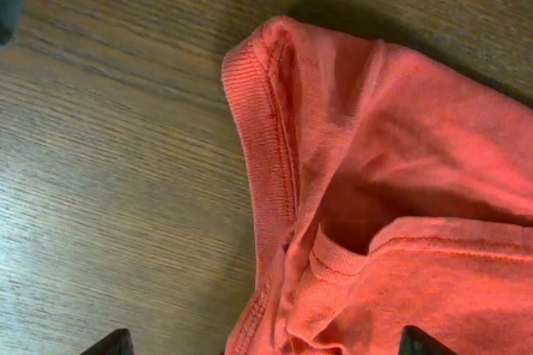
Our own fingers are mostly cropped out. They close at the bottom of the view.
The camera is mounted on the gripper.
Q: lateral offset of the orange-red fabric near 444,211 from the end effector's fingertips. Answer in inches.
The arm's lateral step to align the jaws with the orange-red fabric near 444,211 is 3.0 in to the right.
